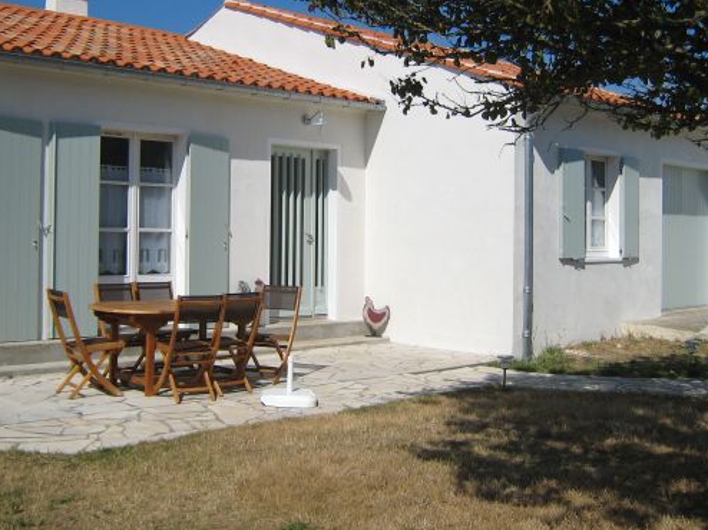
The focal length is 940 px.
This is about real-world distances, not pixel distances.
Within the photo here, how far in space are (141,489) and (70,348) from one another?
139 inches

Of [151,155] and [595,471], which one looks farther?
[151,155]

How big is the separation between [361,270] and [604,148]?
3.61 m

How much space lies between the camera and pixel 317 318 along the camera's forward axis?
12451 mm

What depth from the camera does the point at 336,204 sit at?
492 inches

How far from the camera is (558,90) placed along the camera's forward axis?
468cm

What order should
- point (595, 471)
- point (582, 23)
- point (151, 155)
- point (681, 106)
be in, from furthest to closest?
point (151, 155)
point (595, 471)
point (681, 106)
point (582, 23)

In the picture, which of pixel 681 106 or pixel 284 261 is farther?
pixel 284 261

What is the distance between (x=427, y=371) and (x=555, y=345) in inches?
90.2

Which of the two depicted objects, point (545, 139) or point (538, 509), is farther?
point (545, 139)

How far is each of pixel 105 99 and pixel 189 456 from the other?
204 inches

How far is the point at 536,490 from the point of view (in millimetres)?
5659

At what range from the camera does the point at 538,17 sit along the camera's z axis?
405 cm

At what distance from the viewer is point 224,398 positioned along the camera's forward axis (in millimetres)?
8346

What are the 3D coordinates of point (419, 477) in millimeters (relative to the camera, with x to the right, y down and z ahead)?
(402, 1319, 5862)

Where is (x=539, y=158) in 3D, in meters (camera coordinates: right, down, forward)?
(2.26, -1.30, 11.46)

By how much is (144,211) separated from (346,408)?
3947 millimetres

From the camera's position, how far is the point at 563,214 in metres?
11.7

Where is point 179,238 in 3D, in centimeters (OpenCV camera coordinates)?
(-203, -31, 1083)

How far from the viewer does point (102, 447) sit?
6436 millimetres

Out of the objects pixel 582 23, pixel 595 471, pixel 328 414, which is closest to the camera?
pixel 582 23

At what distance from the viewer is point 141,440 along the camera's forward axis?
669 centimetres

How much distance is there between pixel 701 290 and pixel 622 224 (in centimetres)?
310
